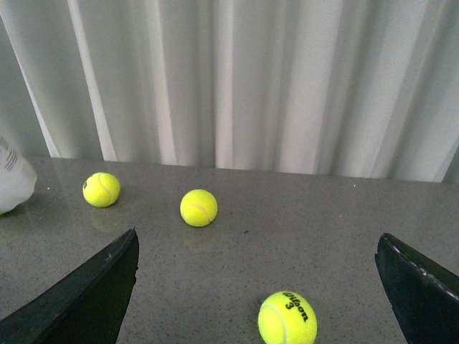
Give the distance from the end effector fingertips to the tennis ball @ <287, 322>. I need it in m. Answer: 0.244 m.
